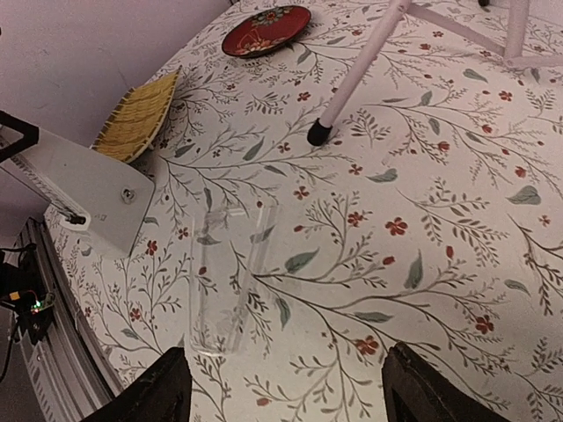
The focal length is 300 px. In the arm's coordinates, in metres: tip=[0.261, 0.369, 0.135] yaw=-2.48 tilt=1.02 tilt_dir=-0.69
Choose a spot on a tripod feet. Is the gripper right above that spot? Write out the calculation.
Tripod feet: at (318, 136)
Spot straight below the gripper: (346, 364)
Error right in the picture ≈ -0.002 m
Error up in the picture ≈ 0.201 m
Picture right, in the arm's axes = (cos(yaw), sin(yaw)) = (cos(-2.48), sin(-2.48)) = (-0.789, -0.614)
Picture up, in the arm's axes = (-sin(yaw), cos(yaw)) = (0.614, -0.789)
Move = error right × picture right + error up × picture up = -0.002 × (-0.789, -0.614) + 0.201 × (0.614, -0.789) = (0.125, -0.157) m
New position = tip + move = (0.261, 0.369) + (0.125, -0.157) = (0.386, 0.212) m
Length of the move = √(0.125² + (-0.157)²) = 0.201 m
Lined up (within 0.02 m)? 0.201 ≥ 0.02, so no
